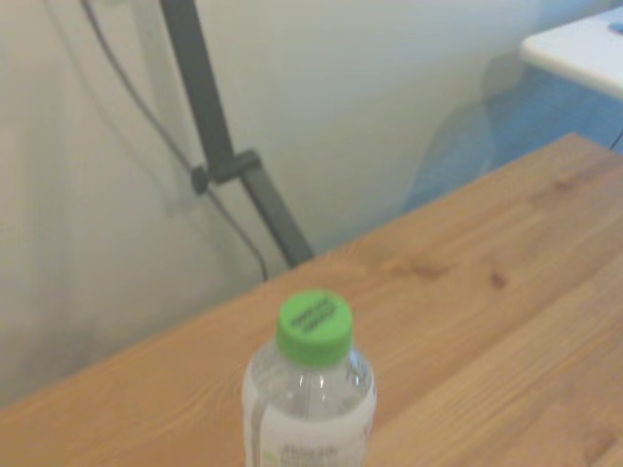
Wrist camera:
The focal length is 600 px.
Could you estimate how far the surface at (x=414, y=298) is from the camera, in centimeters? About 51.1 centimeters
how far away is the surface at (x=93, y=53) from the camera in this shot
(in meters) About 0.609 meters
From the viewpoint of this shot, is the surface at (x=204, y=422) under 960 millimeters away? Yep
